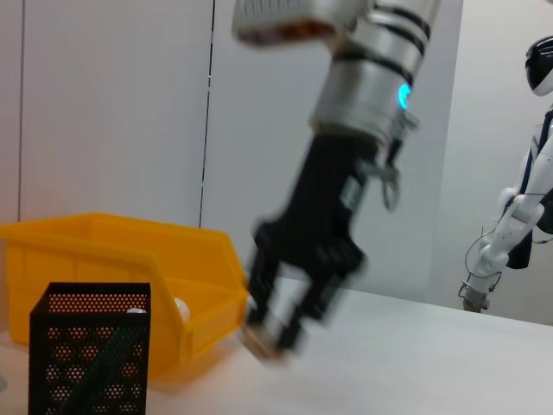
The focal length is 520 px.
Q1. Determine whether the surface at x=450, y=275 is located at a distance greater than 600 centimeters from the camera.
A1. No.

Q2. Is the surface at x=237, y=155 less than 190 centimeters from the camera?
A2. Yes.

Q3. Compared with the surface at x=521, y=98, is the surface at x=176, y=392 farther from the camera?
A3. No.

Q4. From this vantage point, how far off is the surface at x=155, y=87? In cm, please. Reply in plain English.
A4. The surface at x=155, y=87 sits 81.0 centimeters from the camera.

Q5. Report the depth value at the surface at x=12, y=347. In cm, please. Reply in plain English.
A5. The camera is separated from the surface at x=12, y=347 by 53.6 centimeters.

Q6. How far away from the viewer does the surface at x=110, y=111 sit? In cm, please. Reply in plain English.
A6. The distance from the camera to the surface at x=110, y=111 comes out to 70.9 centimeters.

